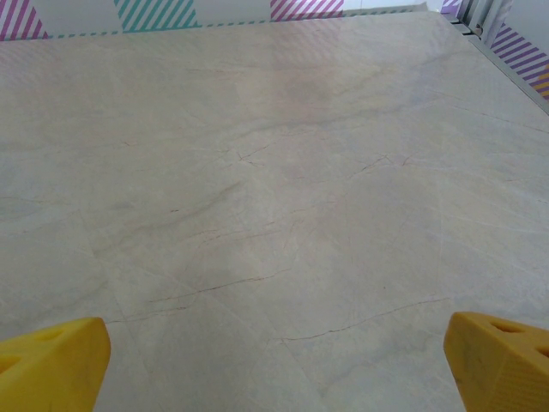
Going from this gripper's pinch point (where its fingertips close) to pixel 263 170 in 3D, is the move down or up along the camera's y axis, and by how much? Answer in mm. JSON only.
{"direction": "up", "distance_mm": 60}

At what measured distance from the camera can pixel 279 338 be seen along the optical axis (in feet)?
0.511

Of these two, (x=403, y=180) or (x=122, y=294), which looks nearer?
(x=122, y=294)

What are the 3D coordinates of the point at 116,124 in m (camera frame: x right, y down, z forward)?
(-0.121, -0.065, 0.263)

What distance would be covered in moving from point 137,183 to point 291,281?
0.398 ft

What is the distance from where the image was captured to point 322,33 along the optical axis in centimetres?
35.9

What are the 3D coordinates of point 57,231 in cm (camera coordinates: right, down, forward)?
(-12.6, 1.4, 19.8)

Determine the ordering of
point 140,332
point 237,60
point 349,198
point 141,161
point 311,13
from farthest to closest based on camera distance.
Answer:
point 311,13, point 237,60, point 141,161, point 349,198, point 140,332

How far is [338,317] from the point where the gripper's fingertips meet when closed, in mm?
78

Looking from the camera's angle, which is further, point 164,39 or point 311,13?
point 311,13

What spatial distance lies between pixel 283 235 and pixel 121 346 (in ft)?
0.321

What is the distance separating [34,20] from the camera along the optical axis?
1.234ft

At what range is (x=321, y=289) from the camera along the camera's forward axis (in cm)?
17.1

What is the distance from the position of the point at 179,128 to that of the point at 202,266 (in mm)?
125

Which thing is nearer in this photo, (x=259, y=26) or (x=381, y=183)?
(x=381, y=183)

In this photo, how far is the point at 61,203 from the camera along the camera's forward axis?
0.211 meters

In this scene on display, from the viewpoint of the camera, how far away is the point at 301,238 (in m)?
0.191

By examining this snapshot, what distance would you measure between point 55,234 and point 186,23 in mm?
309

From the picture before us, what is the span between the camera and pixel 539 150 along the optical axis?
0.233 m

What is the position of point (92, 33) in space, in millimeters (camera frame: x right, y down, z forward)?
(-210, -204, 394)

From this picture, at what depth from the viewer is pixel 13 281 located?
177 millimetres

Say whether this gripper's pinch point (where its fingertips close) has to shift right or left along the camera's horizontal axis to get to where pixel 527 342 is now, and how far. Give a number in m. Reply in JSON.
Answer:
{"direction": "right", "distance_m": 0.053}

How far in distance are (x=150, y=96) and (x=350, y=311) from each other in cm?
23.7

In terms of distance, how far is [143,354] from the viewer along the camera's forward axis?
15.2 cm

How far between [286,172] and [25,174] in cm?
17.9

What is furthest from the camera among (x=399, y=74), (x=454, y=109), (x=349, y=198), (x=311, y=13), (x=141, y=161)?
(x=311, y=13)

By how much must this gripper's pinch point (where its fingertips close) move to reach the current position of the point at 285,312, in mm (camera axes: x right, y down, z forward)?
(6, 16, 71)
